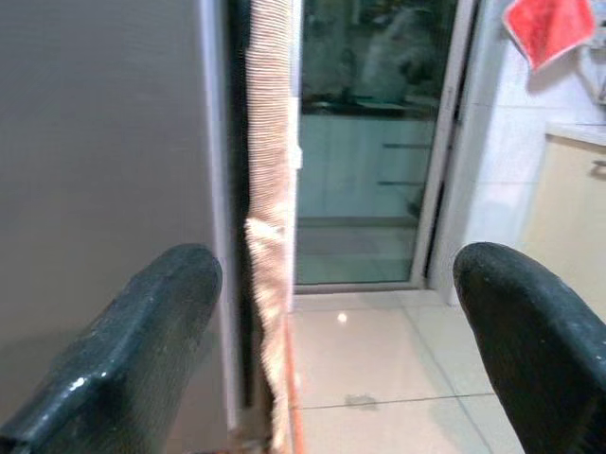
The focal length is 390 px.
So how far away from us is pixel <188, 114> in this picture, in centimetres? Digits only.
20.6
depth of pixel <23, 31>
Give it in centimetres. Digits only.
18.3
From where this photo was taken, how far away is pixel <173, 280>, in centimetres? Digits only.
7.7
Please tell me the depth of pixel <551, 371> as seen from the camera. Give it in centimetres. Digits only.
6.3
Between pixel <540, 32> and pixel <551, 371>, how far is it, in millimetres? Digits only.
1329
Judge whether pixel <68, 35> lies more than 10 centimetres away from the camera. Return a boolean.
True
